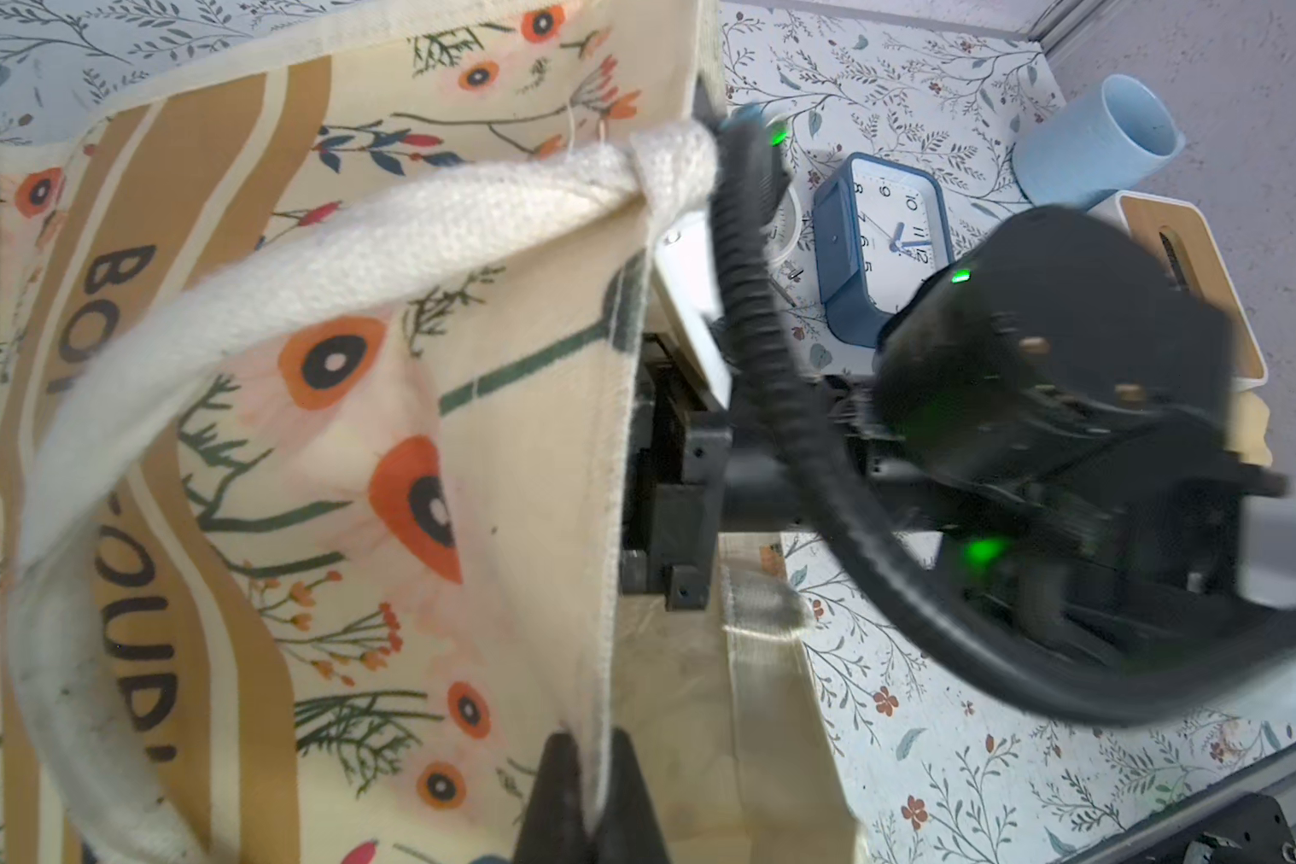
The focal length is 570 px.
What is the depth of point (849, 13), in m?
0.572
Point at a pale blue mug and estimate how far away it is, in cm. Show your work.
Pixel: (1111, 136)
Endpoints: (1065, 106), (1121, 189)
Apparent size = √((1121 - 1065)² + (189 - 106)²) = 100 px
True size ≈ 8.9 cm
Distance = focal length · true size / apparent size = 570 · 8.9 / 100 = 50.7 cm
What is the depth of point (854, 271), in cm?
42.4
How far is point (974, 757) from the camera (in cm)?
38.7
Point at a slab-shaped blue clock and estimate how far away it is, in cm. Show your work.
Pixel: (878, 203)
Endpoints: (815, 255), (949, 240)
Apparent size = √((949 - 815)² + (255 - 240)²) = 135 px
True size ≈ 11.3 cm
Distance = focal length · true size / apparent size = 570 · 11.3 / 135 = 47.7 cm
